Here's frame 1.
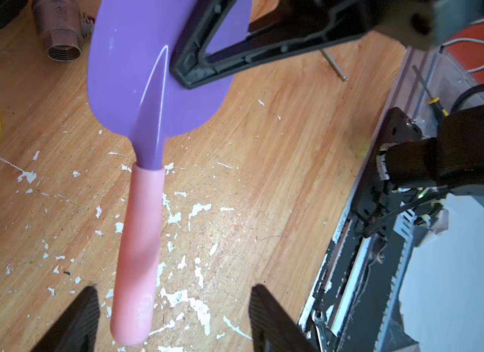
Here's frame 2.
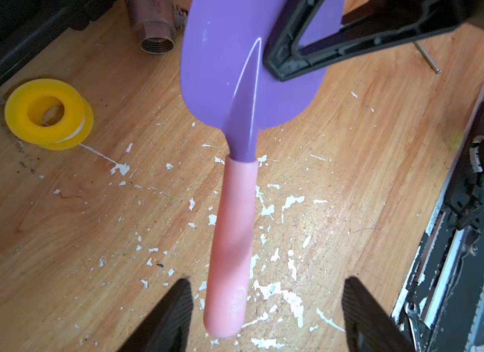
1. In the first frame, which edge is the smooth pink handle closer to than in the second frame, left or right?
left
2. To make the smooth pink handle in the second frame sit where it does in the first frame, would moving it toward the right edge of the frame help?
no
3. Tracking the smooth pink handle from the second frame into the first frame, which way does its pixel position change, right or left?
left
